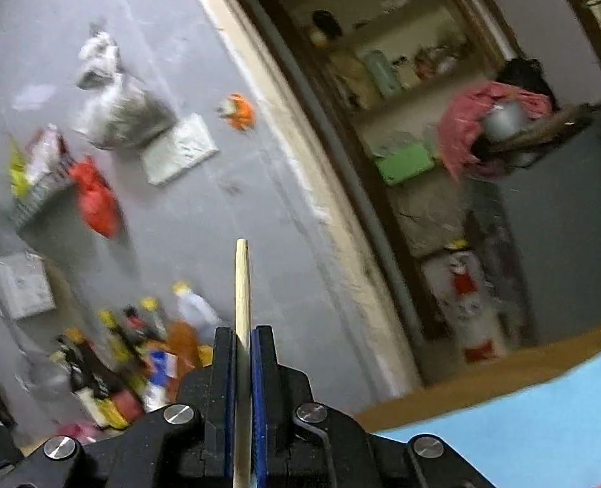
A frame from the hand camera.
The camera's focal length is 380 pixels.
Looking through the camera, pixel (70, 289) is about 925 millimeters away.
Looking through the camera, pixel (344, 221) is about 717 millimeters away.
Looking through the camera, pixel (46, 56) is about 781 millimeters away.
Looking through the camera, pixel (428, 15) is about 1663 millimeters away.
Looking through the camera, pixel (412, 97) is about 1812 millimeters away.
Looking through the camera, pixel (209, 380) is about 92 millimeters away.
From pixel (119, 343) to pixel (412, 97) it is 1732 millimeters.
